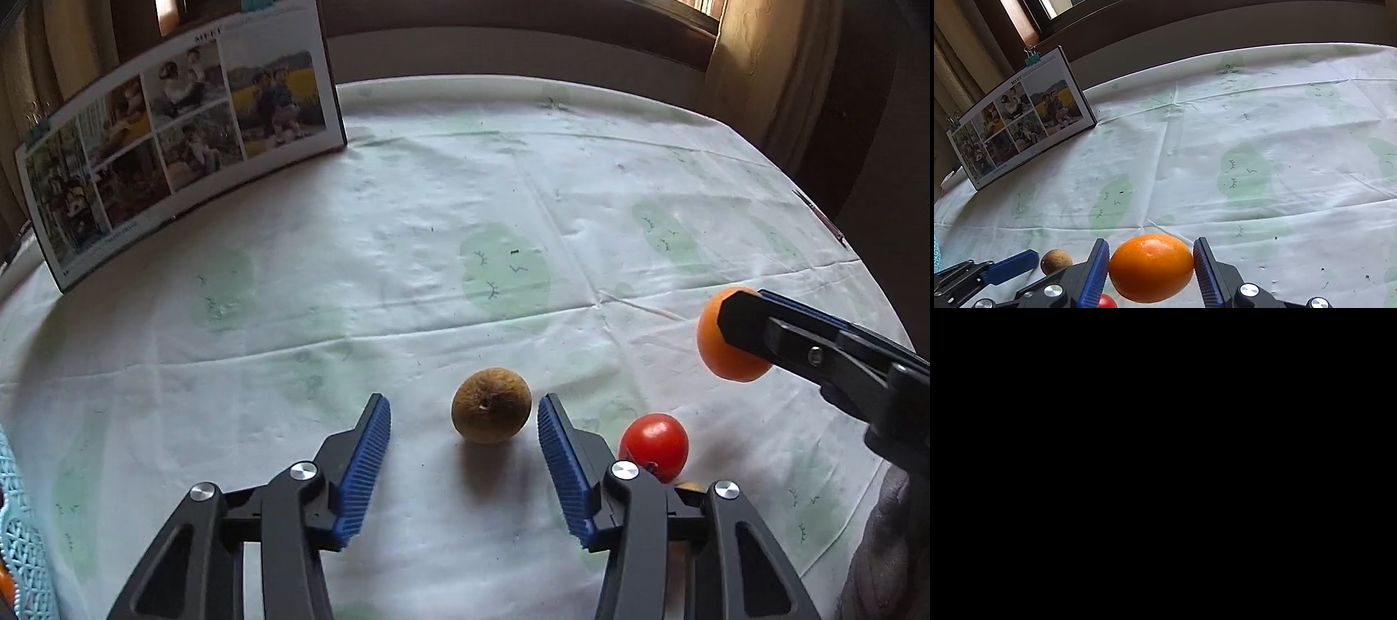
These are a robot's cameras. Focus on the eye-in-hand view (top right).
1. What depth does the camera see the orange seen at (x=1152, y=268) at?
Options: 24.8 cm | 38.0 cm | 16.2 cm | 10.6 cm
10.6 cm
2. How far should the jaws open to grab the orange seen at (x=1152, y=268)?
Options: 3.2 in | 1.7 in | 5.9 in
1.7 in
